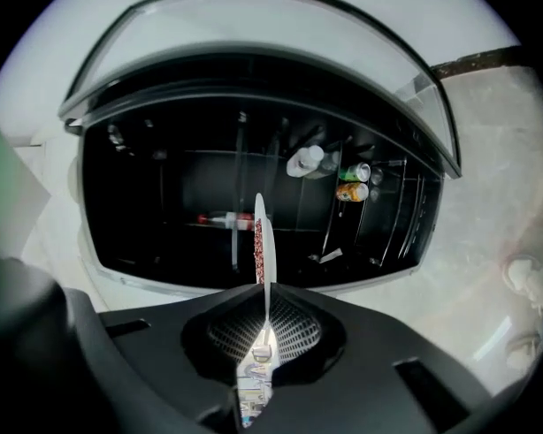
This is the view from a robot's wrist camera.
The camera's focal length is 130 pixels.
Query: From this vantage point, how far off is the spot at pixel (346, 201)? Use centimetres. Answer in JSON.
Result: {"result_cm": 49.7}
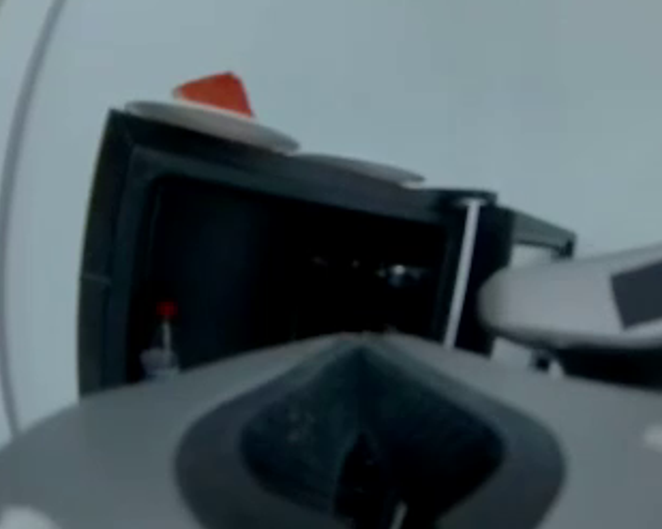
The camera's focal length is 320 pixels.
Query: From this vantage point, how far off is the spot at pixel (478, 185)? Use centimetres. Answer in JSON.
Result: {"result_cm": 71.5}
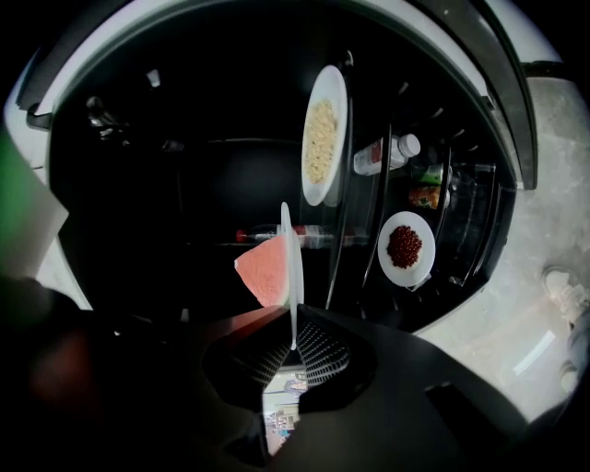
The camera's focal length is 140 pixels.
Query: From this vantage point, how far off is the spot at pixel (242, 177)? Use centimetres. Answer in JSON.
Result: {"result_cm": 31.9}
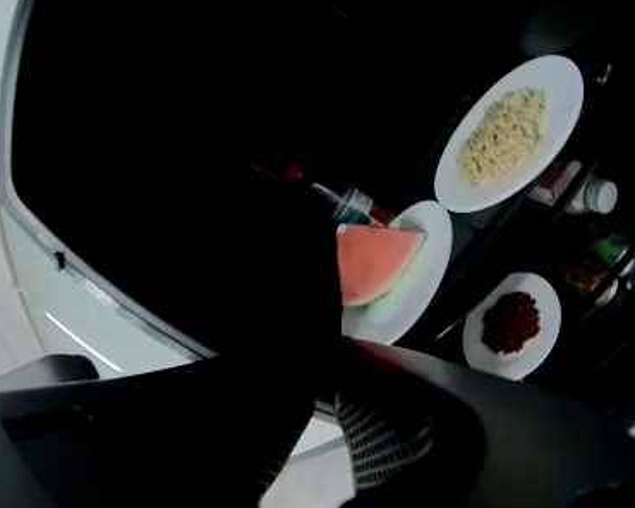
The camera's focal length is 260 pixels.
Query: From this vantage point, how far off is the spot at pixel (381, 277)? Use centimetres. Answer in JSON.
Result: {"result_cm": 21.9}
